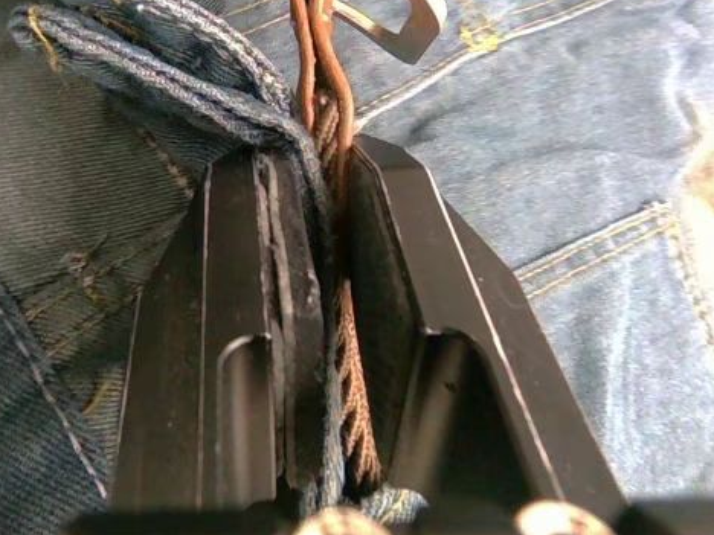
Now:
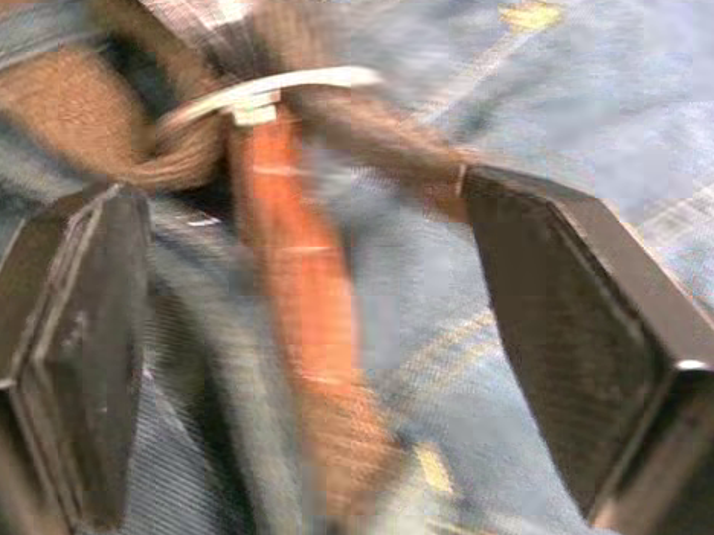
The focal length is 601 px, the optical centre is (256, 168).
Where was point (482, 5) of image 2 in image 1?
hidden
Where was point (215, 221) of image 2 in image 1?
moved
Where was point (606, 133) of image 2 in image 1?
[529, 166]
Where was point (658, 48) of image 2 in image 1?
[581, 94]
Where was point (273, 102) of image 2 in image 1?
moved
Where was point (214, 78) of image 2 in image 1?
moved
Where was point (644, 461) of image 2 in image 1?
on the gripper
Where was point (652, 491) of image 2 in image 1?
on the gripper
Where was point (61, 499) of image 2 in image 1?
on the gripper
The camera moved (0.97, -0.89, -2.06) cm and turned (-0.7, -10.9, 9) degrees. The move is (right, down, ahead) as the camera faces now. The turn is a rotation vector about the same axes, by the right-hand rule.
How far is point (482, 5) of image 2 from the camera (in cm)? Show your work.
Same point in image 1: hidden, so can't triangulate
Estimated depth ≈ 20.9 cm
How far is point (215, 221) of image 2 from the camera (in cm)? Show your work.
Same point in image 1: it moved, so can't triangulate
Estimated depth ≈ 13.6 cm
